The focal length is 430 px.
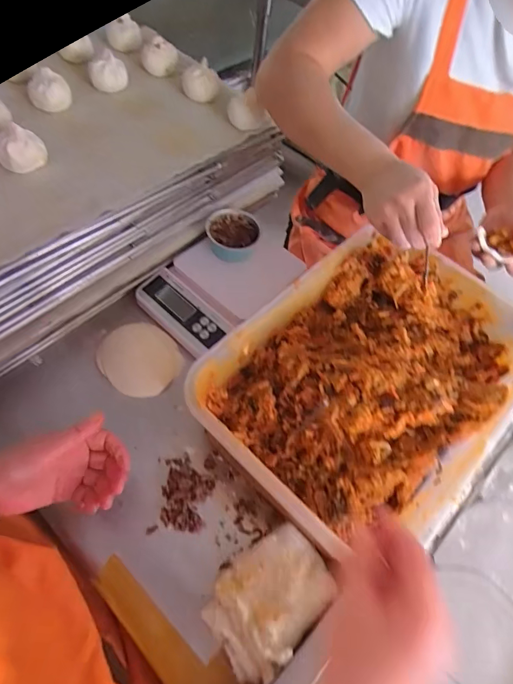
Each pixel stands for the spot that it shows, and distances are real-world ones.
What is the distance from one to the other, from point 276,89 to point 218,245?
21.5 cm

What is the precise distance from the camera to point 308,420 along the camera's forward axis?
462 millimetres

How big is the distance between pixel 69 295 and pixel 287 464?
33.3 centimetres

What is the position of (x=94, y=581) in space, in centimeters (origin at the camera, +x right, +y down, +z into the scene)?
(-17.0, 25.1, 44.7)

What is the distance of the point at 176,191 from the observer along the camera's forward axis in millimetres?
580

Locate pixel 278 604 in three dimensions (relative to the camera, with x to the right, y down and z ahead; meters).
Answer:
(0.022, 0.251, 0.408)

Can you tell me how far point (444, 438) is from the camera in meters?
0.438

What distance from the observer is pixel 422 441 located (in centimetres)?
45.0

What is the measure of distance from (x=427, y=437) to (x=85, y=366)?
43.0 cm

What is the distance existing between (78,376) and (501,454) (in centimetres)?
54.8

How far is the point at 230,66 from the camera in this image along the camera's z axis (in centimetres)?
162.2

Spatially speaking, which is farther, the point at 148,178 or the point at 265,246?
the point at 265,246

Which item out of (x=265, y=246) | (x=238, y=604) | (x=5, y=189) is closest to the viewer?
(x=238, y=604)

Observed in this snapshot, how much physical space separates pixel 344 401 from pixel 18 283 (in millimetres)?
389

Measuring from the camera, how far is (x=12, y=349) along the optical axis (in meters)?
0.522

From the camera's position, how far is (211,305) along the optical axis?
0.596 metres

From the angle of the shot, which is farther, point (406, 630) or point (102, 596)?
point (102, 596)

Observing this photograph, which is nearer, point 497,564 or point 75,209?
point 497,564

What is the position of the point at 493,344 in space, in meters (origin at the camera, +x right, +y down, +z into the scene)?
(0.321, 0.004, 0.576)

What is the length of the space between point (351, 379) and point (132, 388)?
0.282 meters

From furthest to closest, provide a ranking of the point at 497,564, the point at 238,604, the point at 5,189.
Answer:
the point at 5,189, the point at 497,564, the point at 238,604

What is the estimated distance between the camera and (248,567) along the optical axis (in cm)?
44.4

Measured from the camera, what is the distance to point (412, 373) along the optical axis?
1.462 ft
